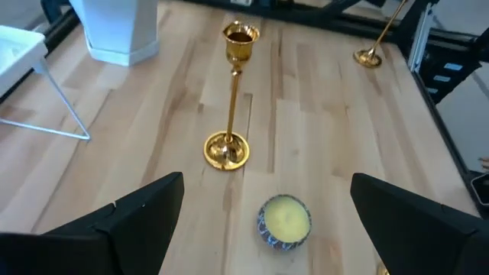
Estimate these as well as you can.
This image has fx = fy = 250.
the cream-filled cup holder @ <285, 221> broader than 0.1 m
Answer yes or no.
no
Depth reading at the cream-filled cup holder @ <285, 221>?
That's 0.289 m.
